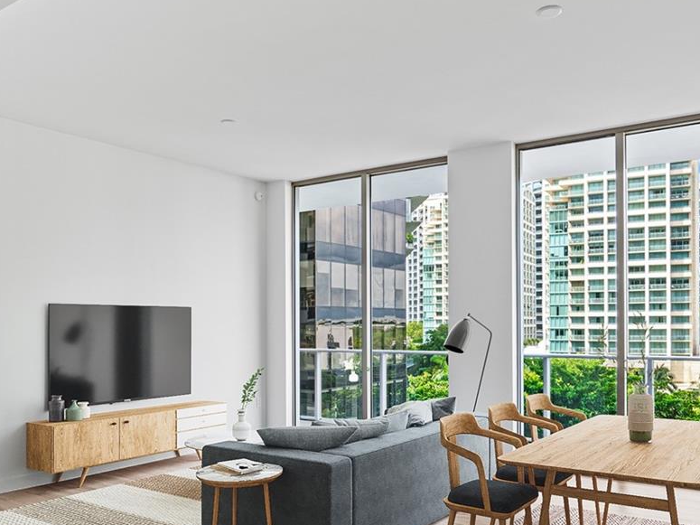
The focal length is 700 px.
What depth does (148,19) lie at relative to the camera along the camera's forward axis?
145 inches

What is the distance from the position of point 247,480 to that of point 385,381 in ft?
12.4

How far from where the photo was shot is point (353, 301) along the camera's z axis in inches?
287

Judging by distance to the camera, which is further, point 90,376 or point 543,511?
point 90,376

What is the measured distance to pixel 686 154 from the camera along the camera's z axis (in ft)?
17.7

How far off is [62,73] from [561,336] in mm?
4204

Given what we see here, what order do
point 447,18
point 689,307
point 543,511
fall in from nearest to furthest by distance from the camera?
point 543,511, point 447,18, point 689,307

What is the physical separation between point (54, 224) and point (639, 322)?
473 centimetres

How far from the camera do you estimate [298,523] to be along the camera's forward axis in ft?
11.4

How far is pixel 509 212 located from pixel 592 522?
8.96ft

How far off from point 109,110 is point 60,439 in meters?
2.47

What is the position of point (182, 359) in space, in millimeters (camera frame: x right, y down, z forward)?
(-1593, 939, 6681)

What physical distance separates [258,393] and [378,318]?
5.36 feet

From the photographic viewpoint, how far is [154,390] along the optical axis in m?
6.36

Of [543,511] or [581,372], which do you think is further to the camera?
[581,372]

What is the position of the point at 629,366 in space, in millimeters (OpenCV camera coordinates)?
(2236, 838, 5478)

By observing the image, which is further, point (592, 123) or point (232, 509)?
point (592, 123)

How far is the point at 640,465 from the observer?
2.73 metres

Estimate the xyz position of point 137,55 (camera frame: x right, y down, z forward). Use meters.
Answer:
(-1.21, -1.17, 4.17)

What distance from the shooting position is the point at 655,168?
552 cm

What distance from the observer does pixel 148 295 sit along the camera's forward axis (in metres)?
6.45

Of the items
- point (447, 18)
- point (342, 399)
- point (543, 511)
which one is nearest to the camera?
point (543, 511)

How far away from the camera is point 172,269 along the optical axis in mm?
6713
